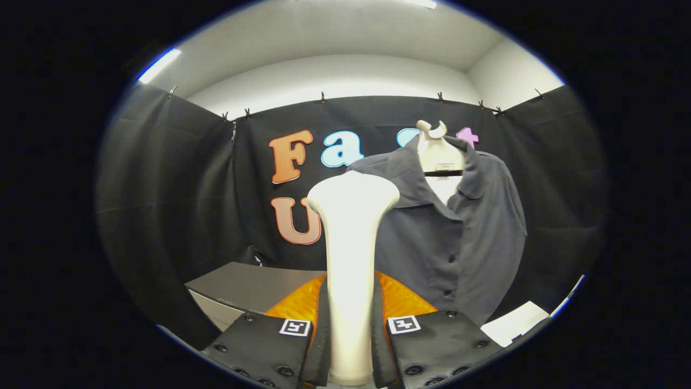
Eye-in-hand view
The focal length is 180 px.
So which is further, the spot at (419,226) or the spot at (248,188)? the spot at (248,188)
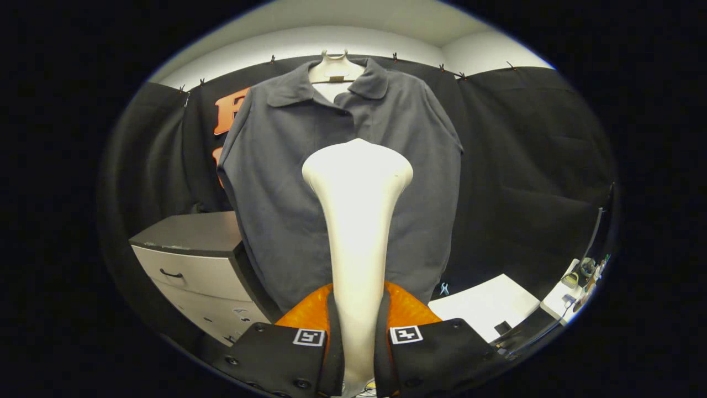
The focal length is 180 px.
So which is further, the spot at (285,250) or the spot at (485,308)? the spot at (485,308)
